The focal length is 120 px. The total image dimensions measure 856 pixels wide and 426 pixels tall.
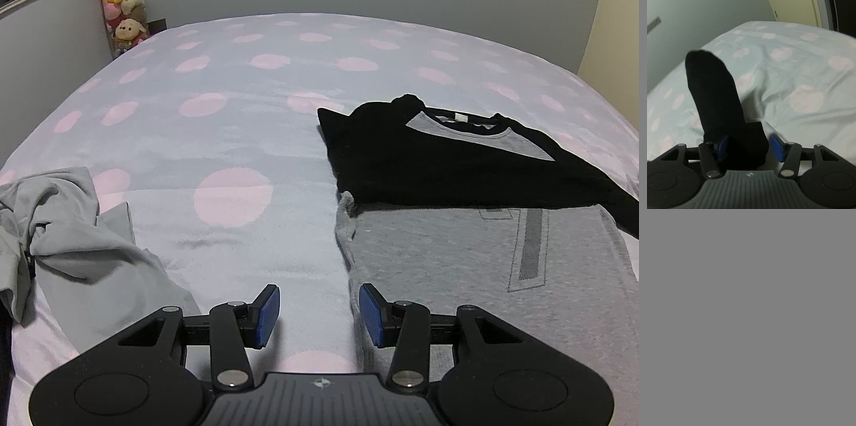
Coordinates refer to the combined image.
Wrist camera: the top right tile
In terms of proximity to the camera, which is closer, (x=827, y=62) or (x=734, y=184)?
(x=734, y=184)

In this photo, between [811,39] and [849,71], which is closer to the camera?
[849,71]

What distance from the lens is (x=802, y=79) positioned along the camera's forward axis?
254 millimetres

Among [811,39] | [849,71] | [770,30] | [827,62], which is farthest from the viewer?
[770,30]

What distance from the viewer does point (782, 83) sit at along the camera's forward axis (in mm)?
272

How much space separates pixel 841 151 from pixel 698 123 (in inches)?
12.19

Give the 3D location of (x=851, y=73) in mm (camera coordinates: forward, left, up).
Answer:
(203, -216, 67)

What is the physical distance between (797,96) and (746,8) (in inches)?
76.49

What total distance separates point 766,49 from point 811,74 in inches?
8.29

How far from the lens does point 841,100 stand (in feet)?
0.60

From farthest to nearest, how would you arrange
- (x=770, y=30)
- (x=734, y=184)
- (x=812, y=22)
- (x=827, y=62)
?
(x=812, y=22) → (x=770, y=30) → (x=827, y=62) → (x=734, y=184)

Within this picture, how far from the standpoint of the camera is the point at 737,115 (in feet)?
0.62

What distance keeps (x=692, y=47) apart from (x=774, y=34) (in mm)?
1414

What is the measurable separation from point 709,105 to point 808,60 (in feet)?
0.85

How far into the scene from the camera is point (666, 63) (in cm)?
136.3

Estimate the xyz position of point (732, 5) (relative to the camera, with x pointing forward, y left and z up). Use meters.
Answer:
(1.405, 0.271, 1.428)

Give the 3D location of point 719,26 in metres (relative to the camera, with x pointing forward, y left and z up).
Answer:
(1.495, 0.450, 1.089)

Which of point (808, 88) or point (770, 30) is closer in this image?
point (808, 88)

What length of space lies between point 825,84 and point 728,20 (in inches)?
70.90

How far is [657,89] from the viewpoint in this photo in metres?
0.71

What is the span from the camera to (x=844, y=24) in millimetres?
898

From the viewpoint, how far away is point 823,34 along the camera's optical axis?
13.61 inches

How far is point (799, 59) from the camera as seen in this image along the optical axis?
303 mm
